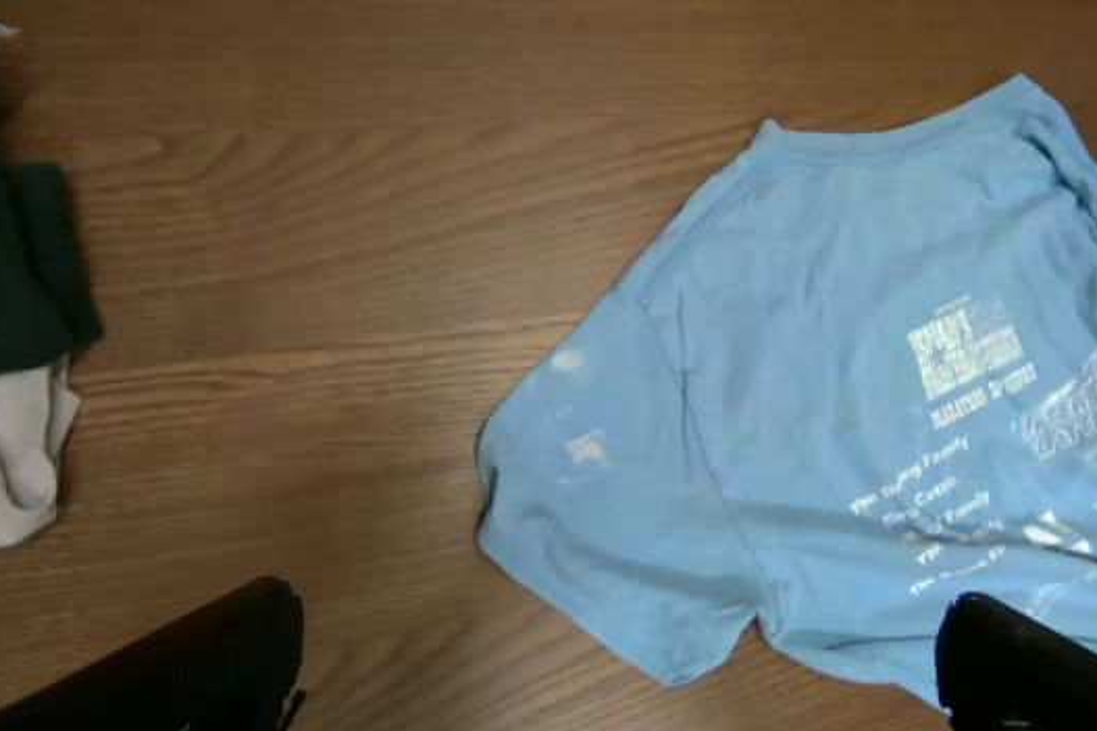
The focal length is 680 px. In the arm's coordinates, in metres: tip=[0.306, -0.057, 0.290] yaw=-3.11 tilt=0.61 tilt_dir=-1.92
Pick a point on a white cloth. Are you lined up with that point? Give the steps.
White cloth: pixel (7, 450)
Going straight down, the gripper lands at: (485, 490)
Offset right in the image ≈ -0.218 m
Offset up in the image ≈ 0.020 m
Image right, in the arm's axes = (cos(yaw), sin(yaw)) = (cos(-3.11), sin(-3.11)) = (-1.000, -0.032)
Image up, in the arm's axes = (-sin(yaw), cos(yaw)) = (0.032, -1.000)
Move = offset right × image right + offset up × image up = -0.218 × (-1.000, -0.032) + 0.020 × (0.032, -1.000) = (0.219, -0.013) m
Goal = tip + move = (0.306, -0.057) + (0.219, -0.013) = (0.525, -0.070) m
Length of the move = √(0.219² + (-0.013)²) = 0.219 m
Lined up (within 0.02 m)? 0.219 ≥ 0.02, so no
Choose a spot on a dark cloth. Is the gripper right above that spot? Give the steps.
Dark cloth: pixel (7, 271)
Going straight down, the gripper lands at: (485, 490)
Offset right in the image ≈ -0.219 m
Offset up in the image ≈ 0.101 m
Image right, in the arm's axes = (cos(yaw), sin(yaw)) = (cos(-3.11), sin(-3.11)) = (-1.000, -0.032)
Image up, in the arm's axes = (-sin(yaw), cos(yaw)) = (0.032, -1.000)
Move = offset right × image right + offset up × image up = -0.219 × (-1.000, -0.032) + 0.101 × (0.032, -1.000) = (0.222, -0.094) m
Goal = tip + move = (0.306, -0.057) + (0.222, -0.094) = (0.528, -0.151) m
Length of the move = √(0.222² + (-0.094)²) = 0.241 m
Lined up (within 0.02 m)? 0.241 ≥ 0.02, so no
